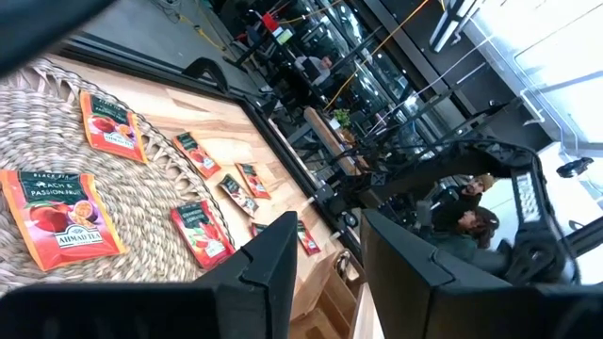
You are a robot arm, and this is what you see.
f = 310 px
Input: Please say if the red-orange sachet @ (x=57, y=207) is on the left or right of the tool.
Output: Left, no doubt.
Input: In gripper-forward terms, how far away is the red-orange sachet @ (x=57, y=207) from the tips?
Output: Roughly 99 millimeters.
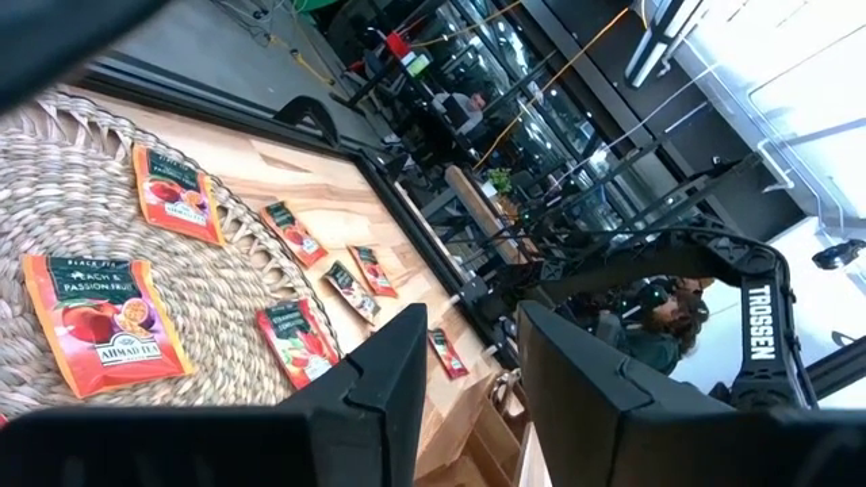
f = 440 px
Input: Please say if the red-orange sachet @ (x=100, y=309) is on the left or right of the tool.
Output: Left, no doubt.
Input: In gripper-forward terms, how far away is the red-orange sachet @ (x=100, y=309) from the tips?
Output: Roughly 101 millimeters.
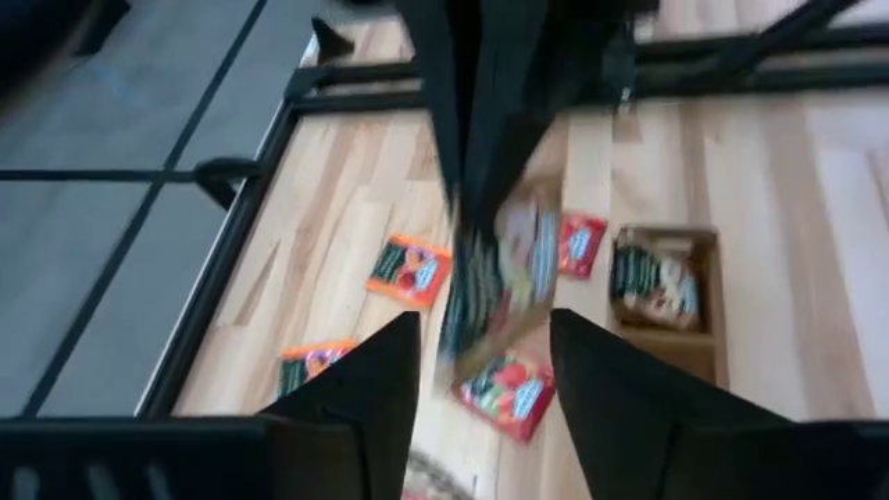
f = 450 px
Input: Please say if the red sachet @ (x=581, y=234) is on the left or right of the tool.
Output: Right, no doubt.
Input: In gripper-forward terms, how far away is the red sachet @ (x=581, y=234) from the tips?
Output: Roughly 305 millimeters.
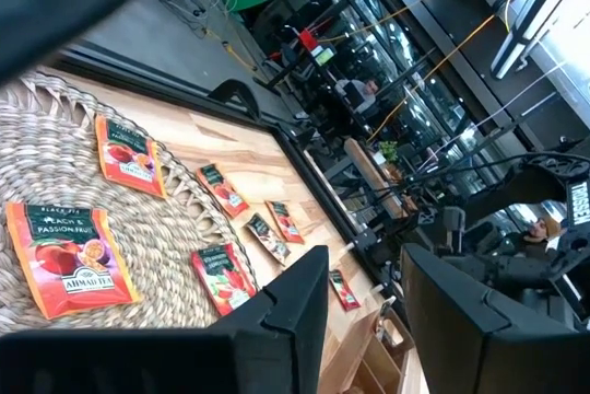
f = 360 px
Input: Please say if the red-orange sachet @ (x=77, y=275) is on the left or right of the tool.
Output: Left, no doubt.
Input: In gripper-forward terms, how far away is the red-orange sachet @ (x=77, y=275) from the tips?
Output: Roughly 91 millimeters.
